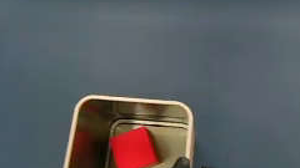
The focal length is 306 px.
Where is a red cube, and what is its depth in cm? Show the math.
Position in the image: (133, 150)
Endpoints: (114, 157), (154, 144)
Size in pixels = √((154 - 114)² + (157 - 144)²) = 42 px
Physical size ≈ 3.5 cm
Distance = focal length · physical size / size in pixels = 306 · 3.5 / 42 = 25.5 cm
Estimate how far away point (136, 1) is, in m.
0.31
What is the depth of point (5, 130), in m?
0.29
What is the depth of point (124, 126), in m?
0.27
